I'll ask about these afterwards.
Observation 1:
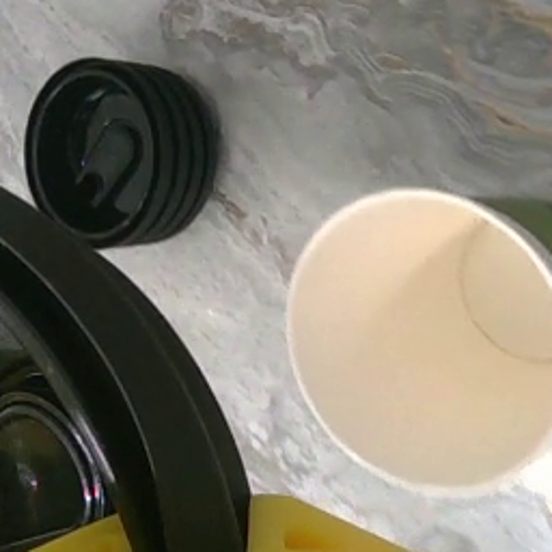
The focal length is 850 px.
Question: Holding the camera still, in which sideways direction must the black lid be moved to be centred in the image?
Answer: Right.

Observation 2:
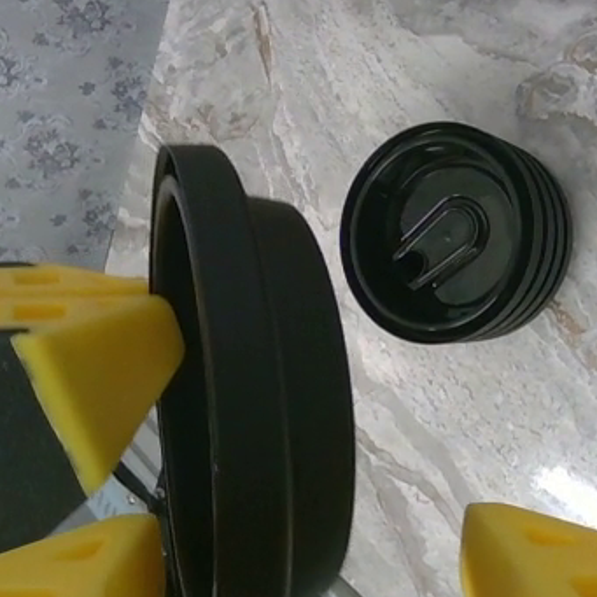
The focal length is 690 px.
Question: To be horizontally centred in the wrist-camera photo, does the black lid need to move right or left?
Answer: Left.

